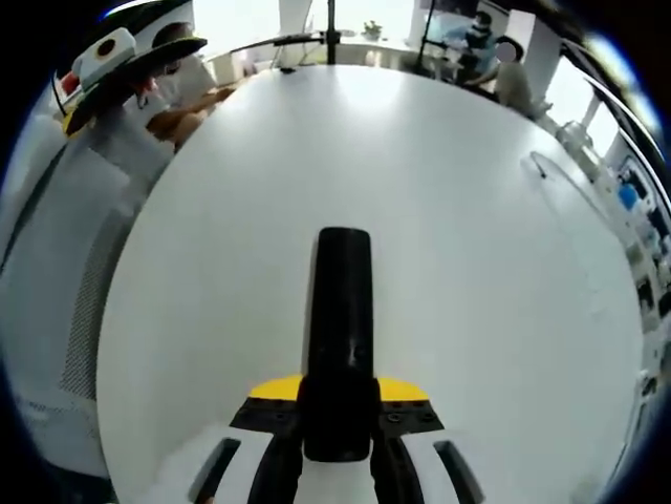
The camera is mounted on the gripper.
The table at (x=503, y=273) lies at roughly 0.155 m from the camera.
Of the spot at pixel (x=202, y=142) and the spot at pixel (x=216, y=366), the lower depth value goes to the spot at pixel (x=216, y=366).
The distance separating the single remote control at (x=343, y=315) and the table at (x=503, y=273) is roughly 0.150 m.
The single remote control at (x=343, y=315) is at a depth of 0.120 m.
The estimated distance from the spot at pixel (x=490, y=143) to the spot at pixel (x=216, y=366) is 0.461 m.
The range from the camera to the spot at pixel (x=448, y=369) is 0.123 m.
A straight line from the spot at pixel (x=202, y=142) to the spot at pixel (x=390, y=249) would be 0.296 m long.
Relative to the camera, the spot at pixel (x=490, y=143) sits at a depth of 0.264 m.
